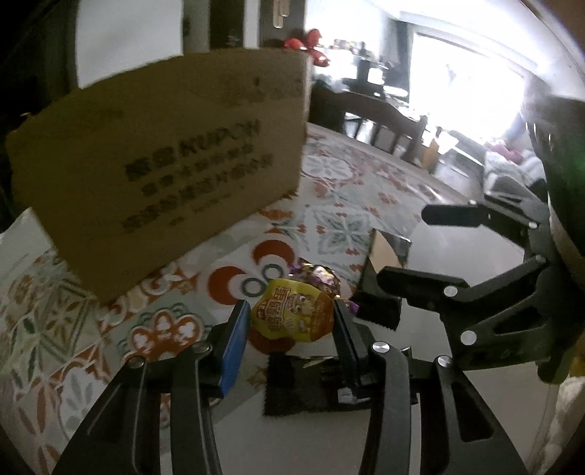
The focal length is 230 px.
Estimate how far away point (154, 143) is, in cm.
10.4
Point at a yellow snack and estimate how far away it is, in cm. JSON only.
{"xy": [293, 309], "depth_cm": 11.2}
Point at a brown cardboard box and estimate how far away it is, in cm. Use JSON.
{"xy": [131, 170], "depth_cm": 10.2}
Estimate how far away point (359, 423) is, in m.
0.097
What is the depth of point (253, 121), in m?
0.147
